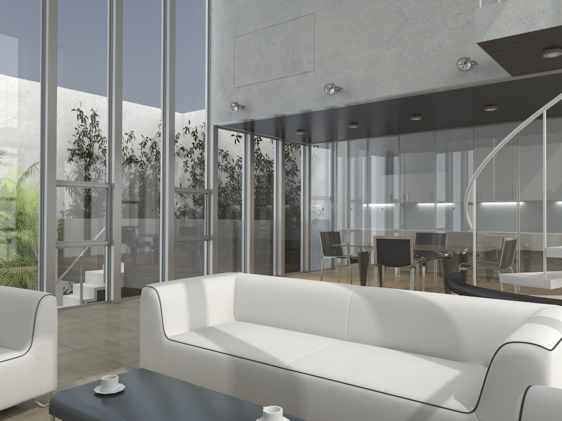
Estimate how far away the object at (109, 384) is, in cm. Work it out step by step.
Edge pixels: (100, 383), (118, 383)
True span ≈ 8.1 cm
Span in pixels = 118 - 100 = 18 px
Focal length ≈ 490 px
Distance = focal length * true span / span in pixels = 490 * 8.1 / 18 = 220.5 cm
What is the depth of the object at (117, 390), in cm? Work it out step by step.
Edge pixels: (93, 390), (125, 387)
True span ≈ 14.4 cm
Span in pixels = sqrt((125 - 93)^2 + (390 - 387)^2) = 32 px
Distance = focal length * true span / span in pixels = 490 * 14.4 / 32 = 220.5 cm
